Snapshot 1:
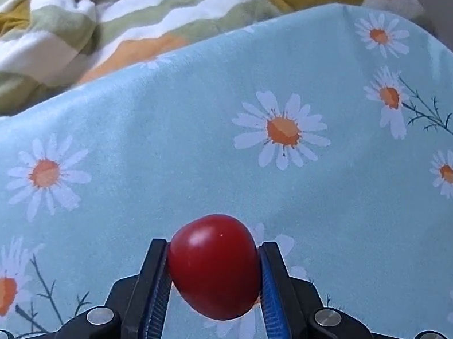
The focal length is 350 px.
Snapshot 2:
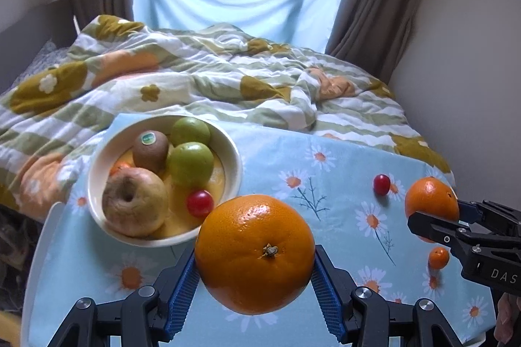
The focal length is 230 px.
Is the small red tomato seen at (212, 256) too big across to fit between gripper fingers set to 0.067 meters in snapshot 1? no
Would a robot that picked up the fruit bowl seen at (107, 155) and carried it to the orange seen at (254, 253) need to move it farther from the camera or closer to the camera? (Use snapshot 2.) closer
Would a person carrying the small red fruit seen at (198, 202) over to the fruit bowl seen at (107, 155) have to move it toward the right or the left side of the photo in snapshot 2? left
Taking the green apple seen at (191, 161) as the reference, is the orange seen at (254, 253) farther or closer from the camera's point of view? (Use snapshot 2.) closer
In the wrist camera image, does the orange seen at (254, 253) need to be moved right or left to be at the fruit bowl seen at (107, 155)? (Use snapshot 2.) left
